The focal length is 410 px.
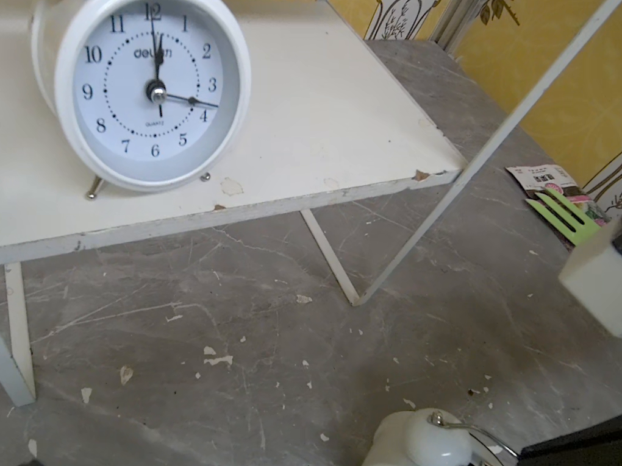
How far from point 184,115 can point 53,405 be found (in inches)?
8.52

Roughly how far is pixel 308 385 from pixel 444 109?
50.2cm

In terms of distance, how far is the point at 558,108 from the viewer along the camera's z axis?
75.6cm

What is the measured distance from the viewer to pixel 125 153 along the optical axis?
158 millimetres

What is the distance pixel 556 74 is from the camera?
23.6cm

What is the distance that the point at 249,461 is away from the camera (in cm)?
27.7

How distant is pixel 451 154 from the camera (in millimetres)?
287

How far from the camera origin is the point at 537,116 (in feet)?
2.56

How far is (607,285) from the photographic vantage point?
14.7 centimetres

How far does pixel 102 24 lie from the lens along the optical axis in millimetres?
129

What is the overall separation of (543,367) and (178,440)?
0.35 metres

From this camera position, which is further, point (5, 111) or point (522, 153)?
point (522, 153)

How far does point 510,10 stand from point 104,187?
2.697ft

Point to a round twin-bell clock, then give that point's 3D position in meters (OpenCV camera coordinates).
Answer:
(152,86), at (-0.059, -0.051, 0.145)

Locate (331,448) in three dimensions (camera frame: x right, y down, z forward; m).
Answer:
(0.013, 0.151, 0.305)

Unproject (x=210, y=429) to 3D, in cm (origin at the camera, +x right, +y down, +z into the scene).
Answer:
(-7.3, 13.3, 27.9)

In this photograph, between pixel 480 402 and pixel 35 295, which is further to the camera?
pixel 480 402

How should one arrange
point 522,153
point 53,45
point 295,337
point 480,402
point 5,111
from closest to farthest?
point 53,45, point 5,111, point 295,337, point 480,402, point 522,153
